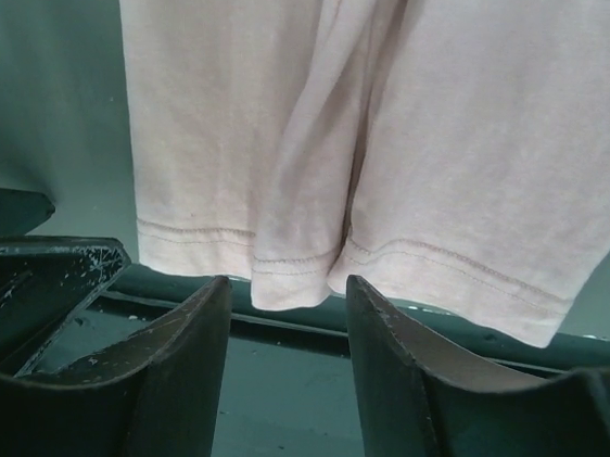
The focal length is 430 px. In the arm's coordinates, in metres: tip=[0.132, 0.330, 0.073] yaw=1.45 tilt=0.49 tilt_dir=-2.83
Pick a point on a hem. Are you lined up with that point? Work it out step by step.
Hem: pixel (293, 271)
Spot straight below the gripper: (307, 239)
Error right in the image ≈ -0.005 m
Error up in the image ≈ -0.015 m
Image right, in the arm's axes = (cos(yaw), sin(yaw)) = (cos(1.45), sin(1.45)) = (0.121, 0.993)
Image up, in the arm's axes = (-sin(yaw), cos(yaw)) = (-0.993, 0.121)
Move = error right · image right + error up · image up = -0.005 · (0.121, 0.993) + (-0.015) · (-0.993, 0.121) = (0.014, -0.007) m
Target = tip + move = (0.132, 0.330) + (0.014, -0.007) = (0.146, 0.323) m
Length of the move = √(0.014² + (-0.007)²) = 0.016 m
Lined up (within 0.02 m)? 0.016 < 0.02, so yes
